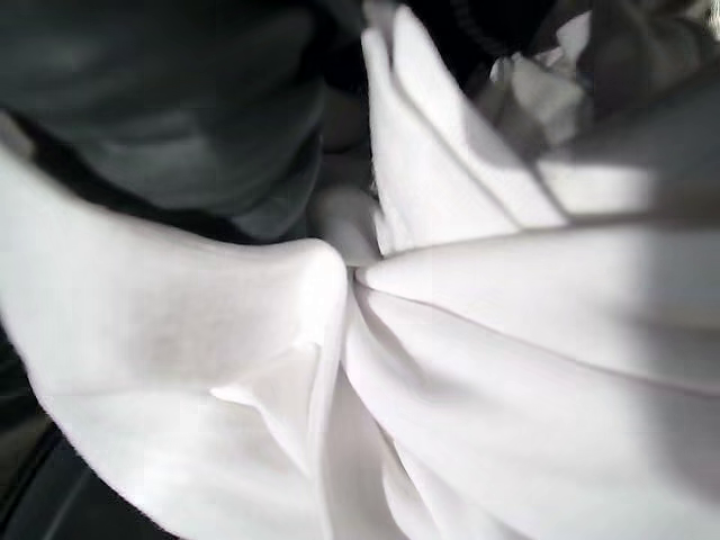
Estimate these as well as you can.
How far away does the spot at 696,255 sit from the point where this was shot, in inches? That's 2.4 in.
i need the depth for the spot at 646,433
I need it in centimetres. 6.3 cm.
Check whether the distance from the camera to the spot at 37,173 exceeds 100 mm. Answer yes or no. no
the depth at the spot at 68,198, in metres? Close to 0.063 m.
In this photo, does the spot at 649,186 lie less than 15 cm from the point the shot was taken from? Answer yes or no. yes
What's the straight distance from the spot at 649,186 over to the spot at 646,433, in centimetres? My estimate is 4.6 cm.
